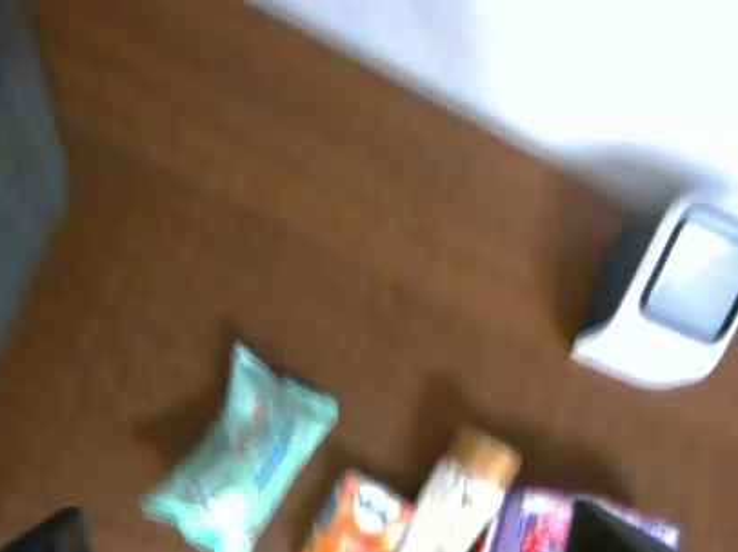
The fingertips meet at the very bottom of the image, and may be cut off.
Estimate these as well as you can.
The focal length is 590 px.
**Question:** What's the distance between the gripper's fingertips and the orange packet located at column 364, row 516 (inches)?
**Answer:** 12.3

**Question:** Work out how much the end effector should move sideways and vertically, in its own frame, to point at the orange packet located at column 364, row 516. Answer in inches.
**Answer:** right 0.8, down 8.4

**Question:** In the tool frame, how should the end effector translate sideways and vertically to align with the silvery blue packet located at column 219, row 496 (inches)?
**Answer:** left 2.7, down 7.1

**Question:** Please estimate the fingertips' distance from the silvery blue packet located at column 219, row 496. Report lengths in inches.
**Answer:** 11.1

